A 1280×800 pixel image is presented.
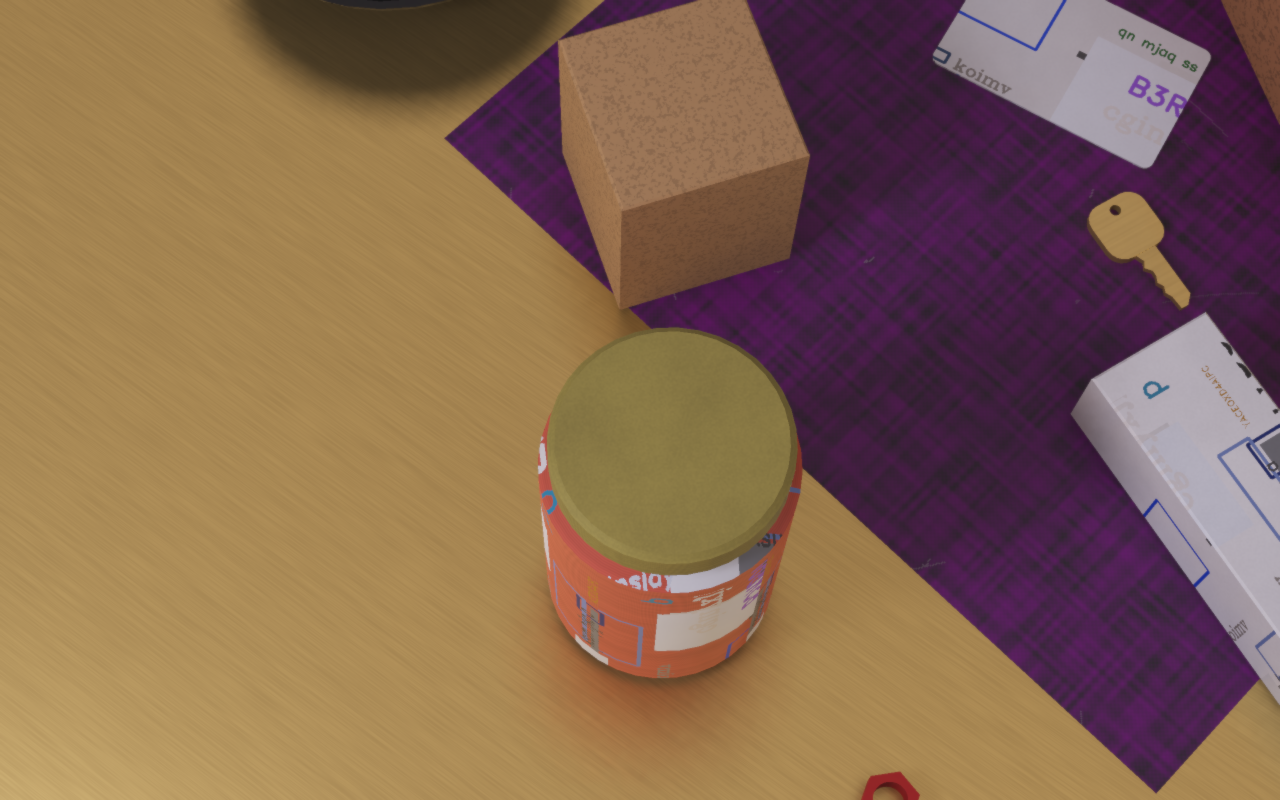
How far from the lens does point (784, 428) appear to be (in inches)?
21.75

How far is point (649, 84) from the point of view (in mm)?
643

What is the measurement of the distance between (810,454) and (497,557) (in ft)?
0.355

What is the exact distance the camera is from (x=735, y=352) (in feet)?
1.837

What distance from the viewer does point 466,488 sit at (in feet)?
2.222

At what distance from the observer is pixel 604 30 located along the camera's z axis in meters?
0.650

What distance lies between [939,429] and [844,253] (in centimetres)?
7.0

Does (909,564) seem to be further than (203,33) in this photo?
No

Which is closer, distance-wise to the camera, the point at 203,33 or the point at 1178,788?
the point at 1178,788

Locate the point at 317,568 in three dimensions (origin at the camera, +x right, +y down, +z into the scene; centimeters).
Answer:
(-10.4, 5.4, 66.7)

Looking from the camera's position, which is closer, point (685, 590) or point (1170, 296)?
point (685, 590)

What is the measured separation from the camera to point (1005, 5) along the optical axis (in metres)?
0.744

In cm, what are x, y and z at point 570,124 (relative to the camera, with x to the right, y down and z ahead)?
(-2.3, -9.0, 67.9)

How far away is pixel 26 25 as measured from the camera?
736 millimetres

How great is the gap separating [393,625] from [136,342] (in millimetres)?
132

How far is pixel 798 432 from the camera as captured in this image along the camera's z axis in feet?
2.250

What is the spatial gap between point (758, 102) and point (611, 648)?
0.571ft
